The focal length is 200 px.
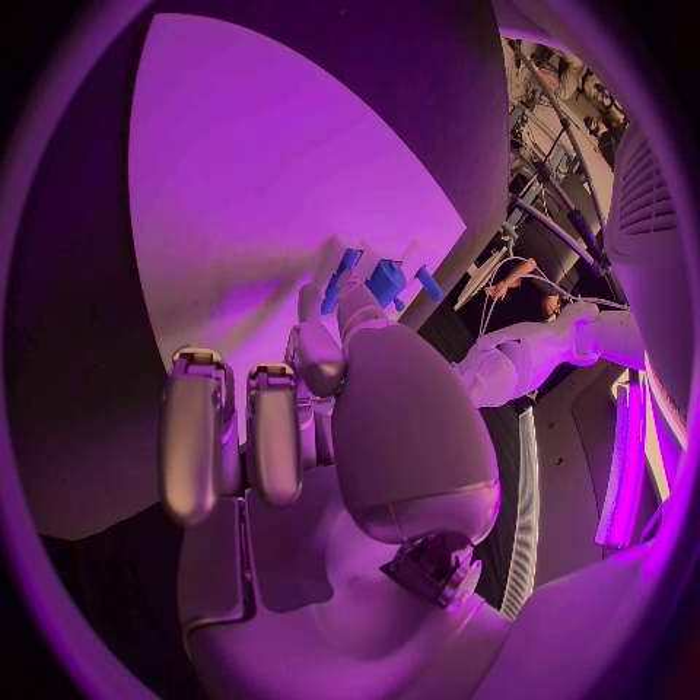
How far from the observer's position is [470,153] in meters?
0.142

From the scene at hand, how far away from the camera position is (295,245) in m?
0.109

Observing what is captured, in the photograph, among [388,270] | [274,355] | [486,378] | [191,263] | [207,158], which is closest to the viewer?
[207,158]

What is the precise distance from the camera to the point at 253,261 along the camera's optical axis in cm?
9.7

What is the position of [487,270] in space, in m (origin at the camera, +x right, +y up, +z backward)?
(1.094, 0.484, -1.222)

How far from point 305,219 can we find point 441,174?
14.0 cm

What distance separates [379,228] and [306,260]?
0.067 m

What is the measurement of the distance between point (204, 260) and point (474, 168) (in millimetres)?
278

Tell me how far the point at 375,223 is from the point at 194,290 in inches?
5.07

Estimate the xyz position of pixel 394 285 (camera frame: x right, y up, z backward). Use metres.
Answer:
(0.040, 0.041, -0.151)

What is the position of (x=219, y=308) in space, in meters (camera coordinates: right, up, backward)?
(-0.074, 0.019, -0.101)

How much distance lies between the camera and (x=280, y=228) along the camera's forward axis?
94 mm

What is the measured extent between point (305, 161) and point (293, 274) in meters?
0.061

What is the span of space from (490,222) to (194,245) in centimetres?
55.9

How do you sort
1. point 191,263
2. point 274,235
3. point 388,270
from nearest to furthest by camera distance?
point 191,263, point 274,235, point 388,270

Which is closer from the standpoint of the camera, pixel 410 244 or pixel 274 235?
pixel 274 235

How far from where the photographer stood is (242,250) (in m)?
0.088

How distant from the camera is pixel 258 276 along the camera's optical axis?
0.107 meters

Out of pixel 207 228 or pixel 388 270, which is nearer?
pixel 207 228

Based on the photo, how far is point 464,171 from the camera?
0.159 m

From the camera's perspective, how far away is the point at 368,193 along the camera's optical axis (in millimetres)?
114

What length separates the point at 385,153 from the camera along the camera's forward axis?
98mm

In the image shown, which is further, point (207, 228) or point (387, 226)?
point (387, 226)
